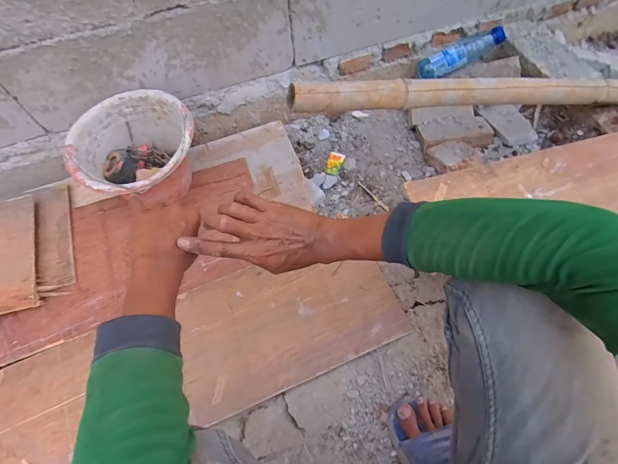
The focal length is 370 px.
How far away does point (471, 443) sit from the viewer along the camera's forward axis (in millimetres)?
401

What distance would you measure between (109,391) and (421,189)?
23.32 inches

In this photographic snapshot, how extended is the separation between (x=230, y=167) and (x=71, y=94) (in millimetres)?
359

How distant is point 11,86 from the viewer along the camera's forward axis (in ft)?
2.403

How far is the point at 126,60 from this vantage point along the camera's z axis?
0.763 m

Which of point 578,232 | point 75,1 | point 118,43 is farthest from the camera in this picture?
point 118,43

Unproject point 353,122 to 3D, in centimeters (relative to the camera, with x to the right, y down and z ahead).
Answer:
(12.2, -29.6, 100.8)

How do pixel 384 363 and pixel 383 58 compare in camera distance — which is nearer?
pixel 384 363

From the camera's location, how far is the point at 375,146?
3.091ft

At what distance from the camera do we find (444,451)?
57.7 cm

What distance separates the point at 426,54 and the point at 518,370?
34.52 inches

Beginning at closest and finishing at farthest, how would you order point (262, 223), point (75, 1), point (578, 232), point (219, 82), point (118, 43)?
1. point (578, 232)
2. point (262, 223)
3. point (75, 1)
4. point (118, 43)
5. point (219, 82)

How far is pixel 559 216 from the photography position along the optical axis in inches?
11.82

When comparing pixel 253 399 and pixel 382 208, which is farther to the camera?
pixel 382 208

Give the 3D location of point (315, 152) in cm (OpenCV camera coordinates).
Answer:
(1.8, -20.7, 97.3)

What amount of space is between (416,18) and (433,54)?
95 millimetres

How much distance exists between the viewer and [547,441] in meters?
0.351

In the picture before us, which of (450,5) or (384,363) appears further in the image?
(450,5)

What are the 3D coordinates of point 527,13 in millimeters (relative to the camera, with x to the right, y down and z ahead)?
(581, -581, 989)

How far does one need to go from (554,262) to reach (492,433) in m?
0.198

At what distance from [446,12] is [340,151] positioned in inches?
16.79

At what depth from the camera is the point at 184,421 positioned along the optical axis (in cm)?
30.9

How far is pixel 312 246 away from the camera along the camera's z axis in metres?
0.473
